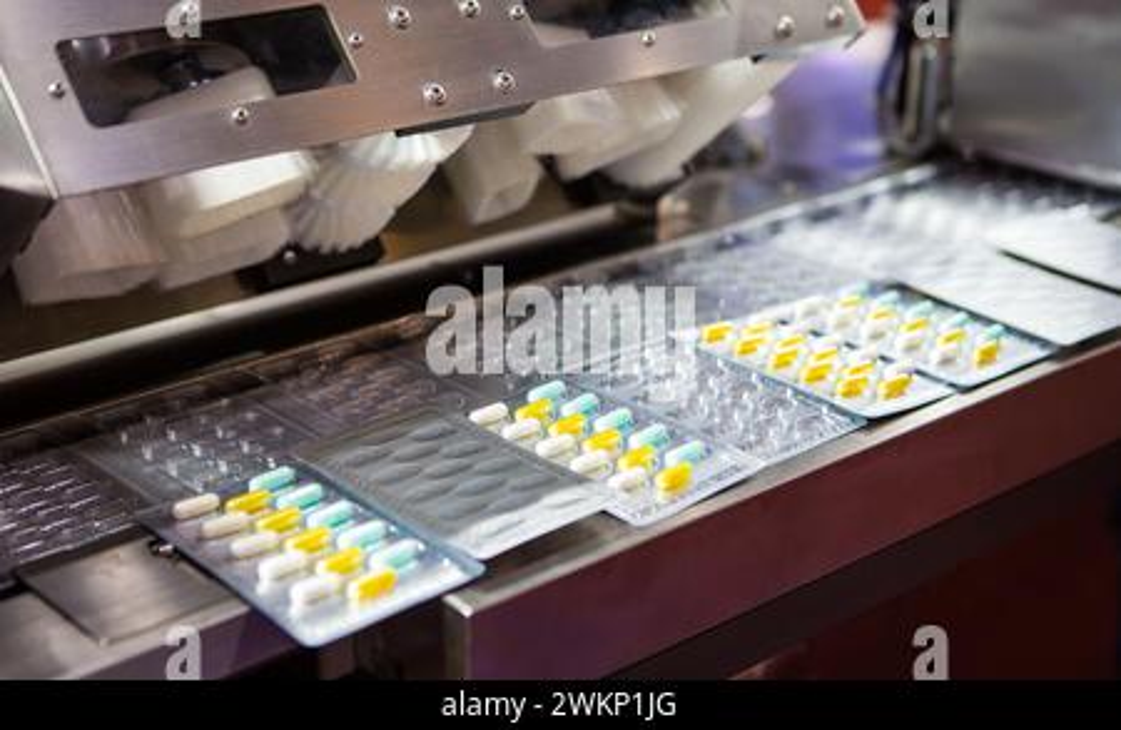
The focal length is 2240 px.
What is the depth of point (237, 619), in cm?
70.4
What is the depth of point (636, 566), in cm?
74.7
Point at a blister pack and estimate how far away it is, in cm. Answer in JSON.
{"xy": [310, 554], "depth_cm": 73.1}
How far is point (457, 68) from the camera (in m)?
0.799
